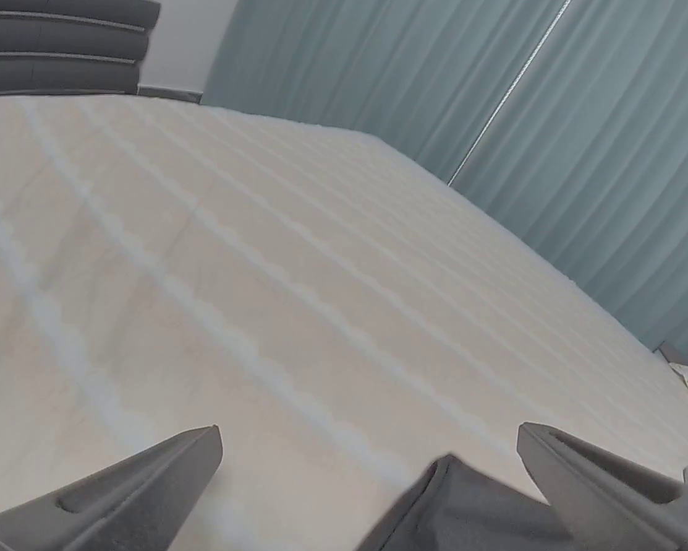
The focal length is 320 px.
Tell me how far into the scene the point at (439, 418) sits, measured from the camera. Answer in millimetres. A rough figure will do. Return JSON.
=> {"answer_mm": 211}
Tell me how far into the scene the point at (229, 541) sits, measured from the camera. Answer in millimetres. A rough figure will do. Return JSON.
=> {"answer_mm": 105}
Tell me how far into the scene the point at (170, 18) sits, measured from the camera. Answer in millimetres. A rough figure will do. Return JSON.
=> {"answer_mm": 1348}
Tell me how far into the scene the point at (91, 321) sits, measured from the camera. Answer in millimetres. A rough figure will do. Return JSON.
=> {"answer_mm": 148}
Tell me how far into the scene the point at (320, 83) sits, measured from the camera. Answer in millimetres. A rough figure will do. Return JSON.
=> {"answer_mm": 1484}
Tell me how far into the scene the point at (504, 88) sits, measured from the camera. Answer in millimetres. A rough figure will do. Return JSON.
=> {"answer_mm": 1118}
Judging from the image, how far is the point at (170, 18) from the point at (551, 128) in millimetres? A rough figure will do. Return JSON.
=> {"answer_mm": 1991}
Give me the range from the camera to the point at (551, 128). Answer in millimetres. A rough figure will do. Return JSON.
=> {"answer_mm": 1084}
